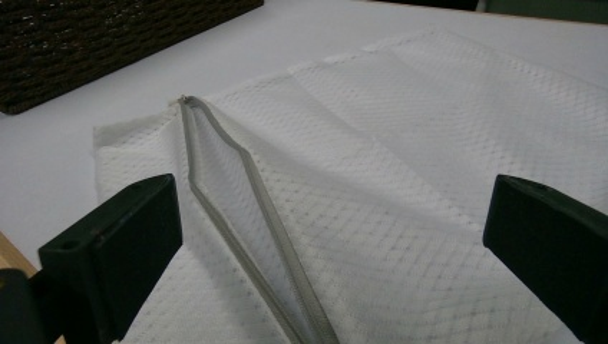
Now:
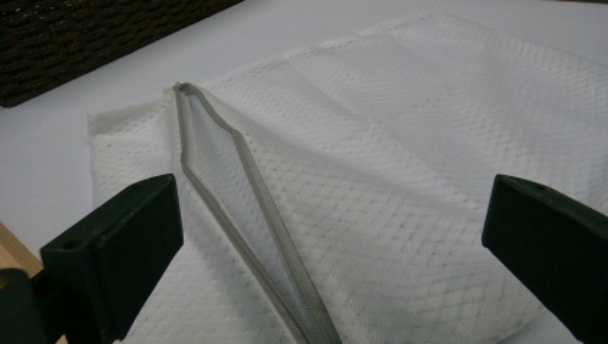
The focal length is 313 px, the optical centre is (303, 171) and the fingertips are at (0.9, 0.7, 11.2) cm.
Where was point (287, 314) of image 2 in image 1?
[296, 338]
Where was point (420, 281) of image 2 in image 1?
[428, 306]
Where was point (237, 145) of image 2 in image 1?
[244, 163]
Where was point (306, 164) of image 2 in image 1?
[313, 184]
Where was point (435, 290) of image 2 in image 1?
[442, 315]
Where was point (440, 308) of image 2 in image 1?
[448, 335]
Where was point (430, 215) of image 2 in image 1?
[436, 238]
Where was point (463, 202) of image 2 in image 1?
[467, 225]
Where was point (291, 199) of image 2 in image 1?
[300, 221]
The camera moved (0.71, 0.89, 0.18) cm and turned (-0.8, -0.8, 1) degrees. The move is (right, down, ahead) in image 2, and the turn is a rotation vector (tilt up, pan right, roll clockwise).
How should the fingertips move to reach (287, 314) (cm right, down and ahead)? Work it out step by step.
In image 1: (296, 338)
Lens distortion: small
With the camera's turn undone = (296, 338) rotated by (0.8, 0.8, -1) degrees = (303, 332)
Shift in y = 332 − 314 = 18 px
Pixels from centre = 332 − 171 = 161 px
Depth = (focal length × move down − pixels from centre × move ahead) / shift = (313 × 0.89 − 161 × 0.18) / 18 = (278.57 − 28.98) / 18 = 249.59 / 18 = 13.9 cm
Right of the camera = (x − centre x) × depth / focal length = (287 − 303) × 13.9 / 313 = -0.7 cm
Down from the camera = (y − centre y) × depth / focal length = (314 − 171) × 13.9 / 313 = 6.4 cm
Offset = (right, down, depth) − fingertips = (-0.7, 6.4, 13.9) − (0.9, 0.7, 11.2) = (-1.6, 5.7, 2.7) cm
Would closing now pinch that exact spot? no
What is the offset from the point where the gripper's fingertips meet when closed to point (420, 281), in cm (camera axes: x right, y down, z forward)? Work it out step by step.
In image 1: (428, 306)
Lens distortion: small
With the camera's turn undone = (428, 306) rotated by (0.8, 0.8, -1) degrees = (435, 299)
Shift in y = 299 − 281 = 18 px
Pixels from centre = 299 − 171 = 128 px
Depth = (focal length × move down − pixels from centre × move ahead) / shift = (313 × 0.89 − 128 × 0.18) / 18 = (278.57 − 23.04) / 18 = 255.53 / 18 = 14.2 cm
Right of the camera = (x − centre x) × depth / focal length = (420 − 303) × 14.2 / 313 = 5.3 cm
Down from the camera = (y − centre y) × depth / focal length = (281 − 171) × 14.2 / 313 = 5.0 cm
Offset = (right, down, depth) − fingertips = (5.3, 5.0, 14.2) − (0.9, 0.7, 11.2) = (4.4, 4.3, 3.0) cm
Would closing now pinch that exact spot? no
